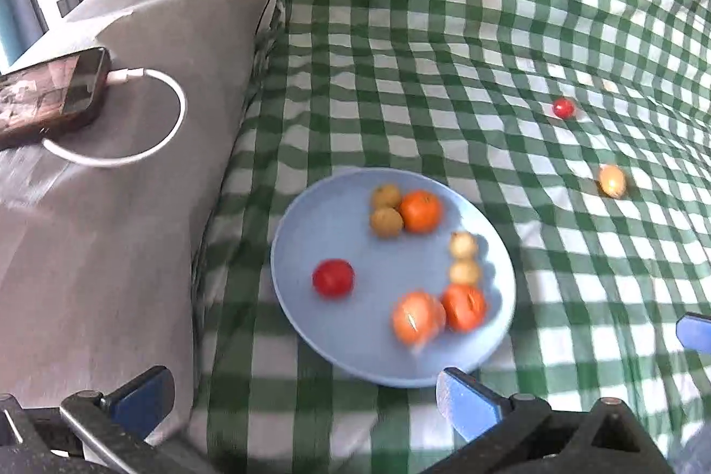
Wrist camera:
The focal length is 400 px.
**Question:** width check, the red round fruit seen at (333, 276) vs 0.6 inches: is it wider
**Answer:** Yes.

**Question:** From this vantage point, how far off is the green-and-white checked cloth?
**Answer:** 20.6 inches.

